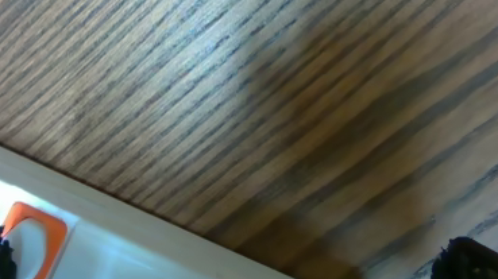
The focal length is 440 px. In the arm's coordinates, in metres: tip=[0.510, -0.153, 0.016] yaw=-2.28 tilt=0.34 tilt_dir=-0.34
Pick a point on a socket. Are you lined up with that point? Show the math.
Socket: at (143, 270)
Where the gripper would land: (244, 217)
Gap right in the image ≈ -0.021 m
Gap up in the image ≈ -0.005 m
Image right, in the arm's axes = (cos(yaw), sin(yaw)) = (cos(-2.28), sin(-2.28)) = (-0.651, -0.759)
Image up, in the arm's axes = (-sin(yaw), cos(yaw)) = (0.759, -0.651)
Move = gap right × image right + gap up × image up = -0.021 × (-0.651, -0.759) + (-0.005) × (0.759, -0.651) = (0.010, 0.019) m
Target = tip + move = (0.510, -0.153) + (0.010, 0.019) = (0.520, -0.134) m
Length of the move = √(0.010² + 0.019²) = 0.021 m
Lined up (within 0.02 m)? 0.021 ≥ 0.02, so no
